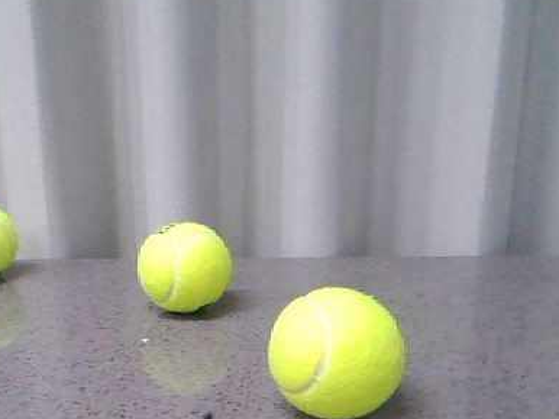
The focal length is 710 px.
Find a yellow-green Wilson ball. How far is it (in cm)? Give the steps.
Location: (335, 353)
Edge pixels: (288, 305), (384, 401)
Span in the image = sqrt((384 - 288)^2 + (401 - 305)^2) = 136 px
Real span: about 6.5 cm
Distance from the camera = focal length * real span / span in the image = 710 * 6.5 / 136 = 33.9 cm
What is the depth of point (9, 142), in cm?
65.6
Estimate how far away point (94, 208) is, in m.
0.69
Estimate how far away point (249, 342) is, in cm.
46.3
